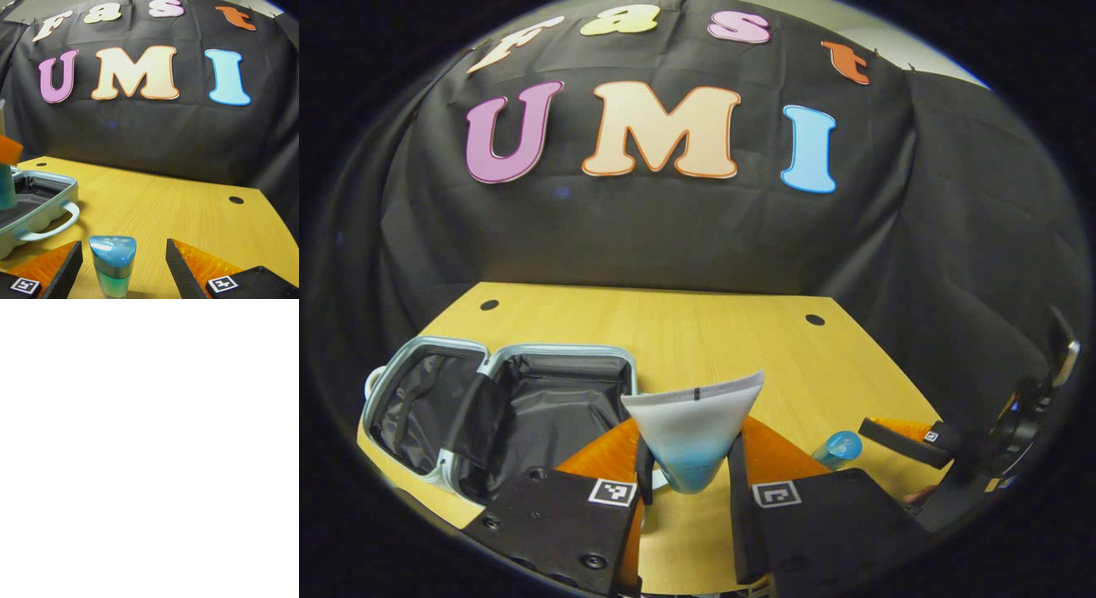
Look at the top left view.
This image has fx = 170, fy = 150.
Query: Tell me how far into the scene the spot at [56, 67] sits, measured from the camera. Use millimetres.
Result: 690 mm
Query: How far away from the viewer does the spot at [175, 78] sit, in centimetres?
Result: 65.3 cm
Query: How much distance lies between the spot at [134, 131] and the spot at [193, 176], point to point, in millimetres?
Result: 339 mm
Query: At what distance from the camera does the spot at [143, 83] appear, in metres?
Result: 0.674 m
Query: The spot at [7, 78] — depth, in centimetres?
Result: 75.8 cm
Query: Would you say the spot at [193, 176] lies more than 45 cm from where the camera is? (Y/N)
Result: Y
